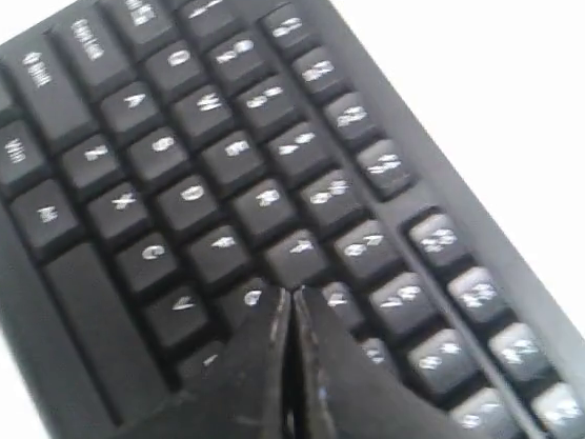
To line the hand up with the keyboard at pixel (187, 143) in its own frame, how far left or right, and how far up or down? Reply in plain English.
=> You'd move 31 millimetres to the left and 35 millimetres up.
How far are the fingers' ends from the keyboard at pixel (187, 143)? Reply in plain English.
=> Around 77 millimetres, I'd say.
